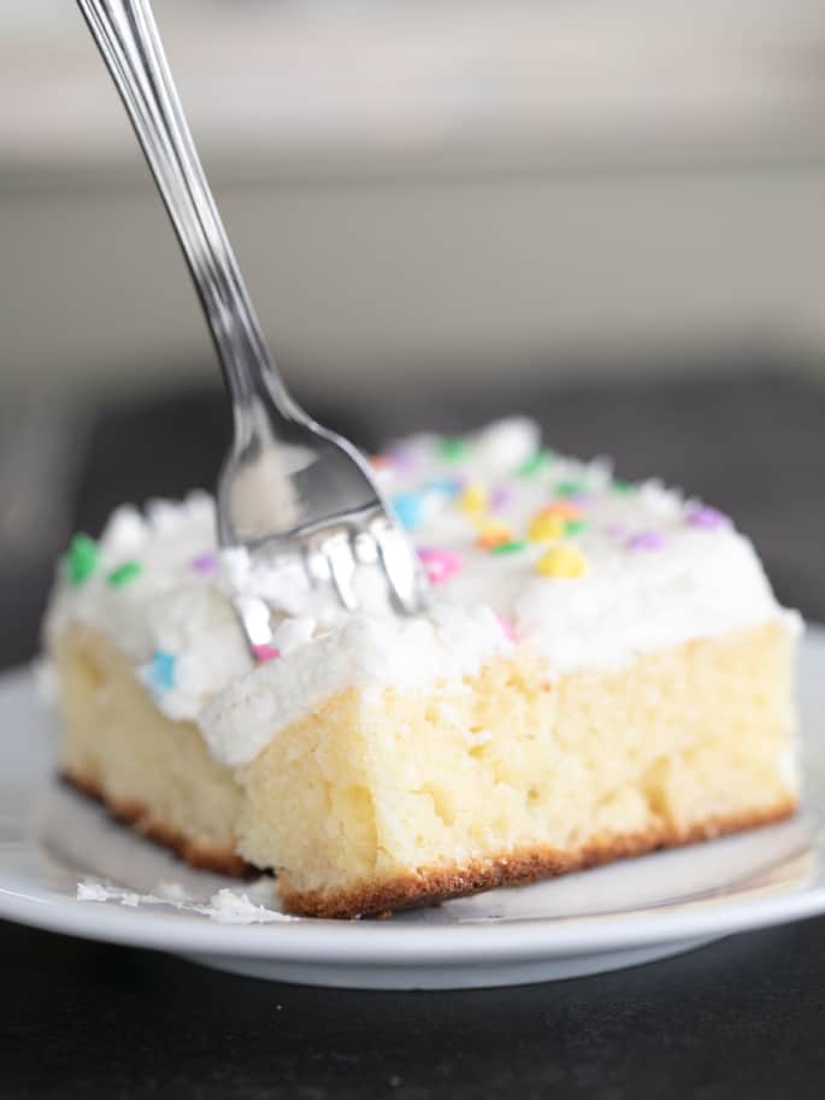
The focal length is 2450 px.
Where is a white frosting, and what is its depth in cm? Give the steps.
Pixel: (461, 605)
Edges: (52, 635), (750, 551)
Apparent size = sqrt((750 - 52)^2 + (635 - 551)^2) = 703 px
Real size ≈ 8.0 cm
Depth = focal length * real size / apparent size = 2450 * 8.0 / 703 = 27.9 cm
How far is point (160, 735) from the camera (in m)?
0.29
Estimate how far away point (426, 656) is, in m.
0.26
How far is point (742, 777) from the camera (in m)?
0.29
